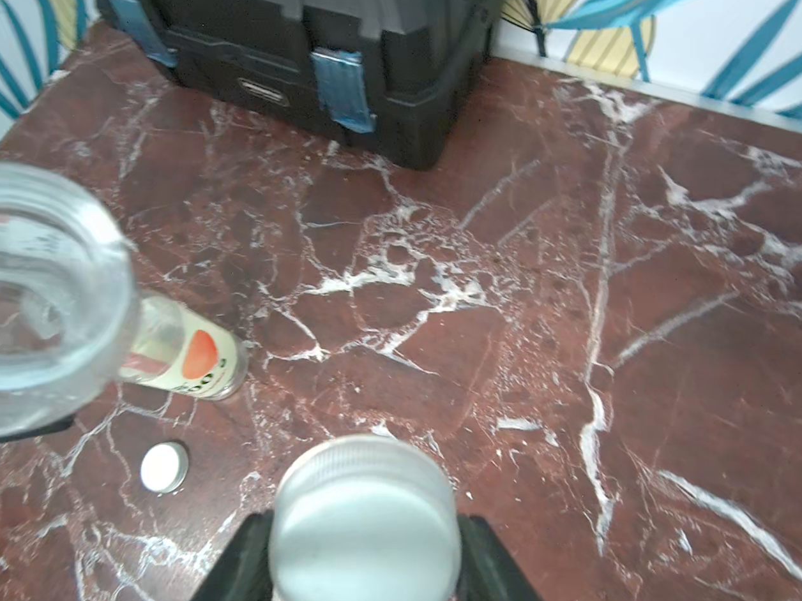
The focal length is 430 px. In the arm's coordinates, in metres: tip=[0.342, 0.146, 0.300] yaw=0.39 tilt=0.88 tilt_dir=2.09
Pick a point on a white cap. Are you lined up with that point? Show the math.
White cap: pixel (364, 532)
Where the gripper would land if lowered straight down: (368, 537)
Offset right in the image ≈ 0.000 m
Offset up in the image ≈ 0.001 m
Image right, in the arm's axes = (cos(yaw), sin(yaw)) = (cos(0.39), sin(0.39)) = (0.925, 0.380)
Image up, in the arm's axes = (-sin(yaw), cos(yaw)) = (-0.380, 0.925)
Move = offset right × image right + offset up × image up = 0.000 × (0.925, 0.380) + 0.001 × (-0.380, 0.925) = (0.000, 0.001) m
New position = tip + move = (0.342, 0.146) + (0.000, 0.001) = (0.342, 0.147) m
Distance to move = √(0.000² + 0.001²) = 0.001 m
Lined up (within 0.02 m)? 0.001 < 0.02, so yes
